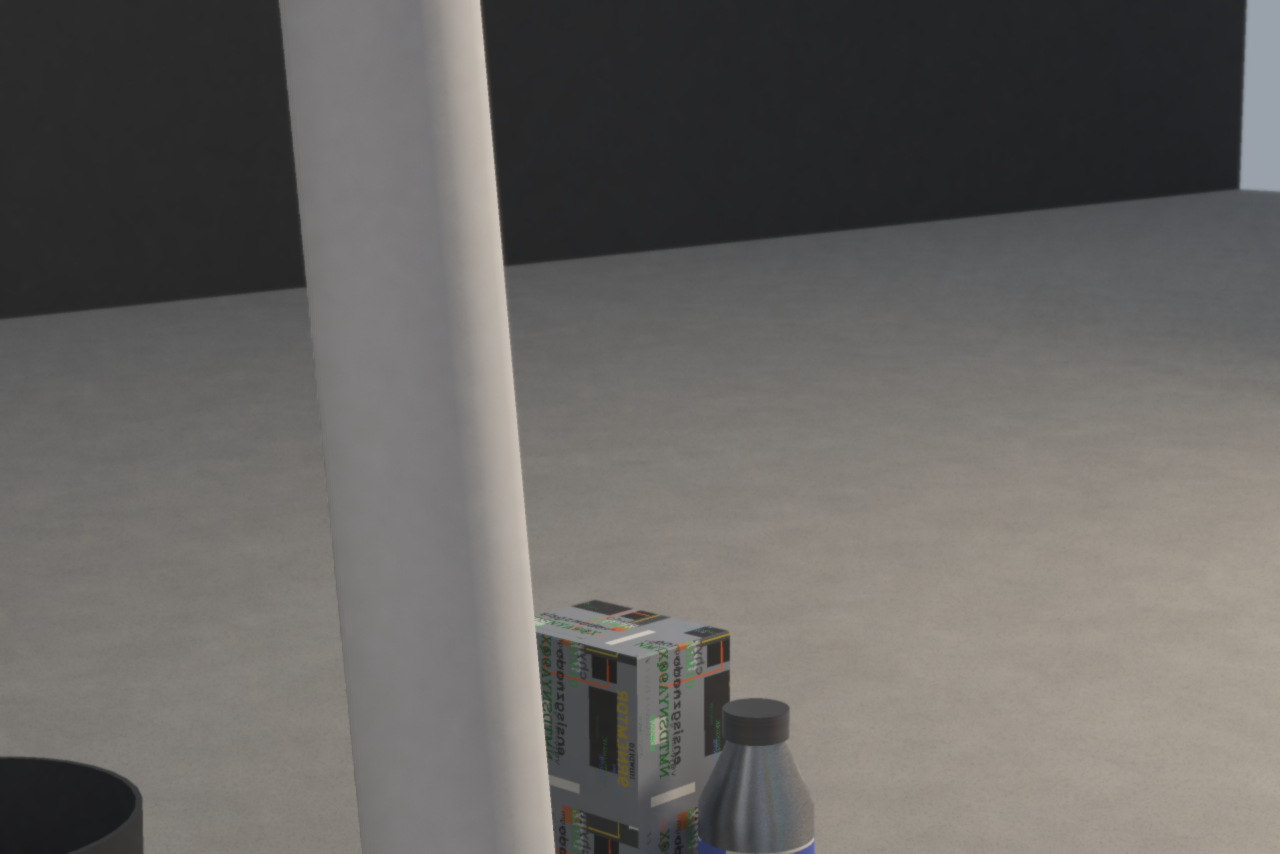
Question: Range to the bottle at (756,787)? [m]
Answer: 1.04 meters, roughly.

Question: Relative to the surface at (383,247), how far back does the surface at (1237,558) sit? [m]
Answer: My estimate is 1.32 meters.

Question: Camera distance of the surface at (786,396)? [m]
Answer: Roughly 2.76 meters.

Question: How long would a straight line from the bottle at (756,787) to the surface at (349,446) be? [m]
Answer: About 0.45 meters, straight-line.

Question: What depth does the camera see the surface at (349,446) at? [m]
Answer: 0.64 meters from the camera.

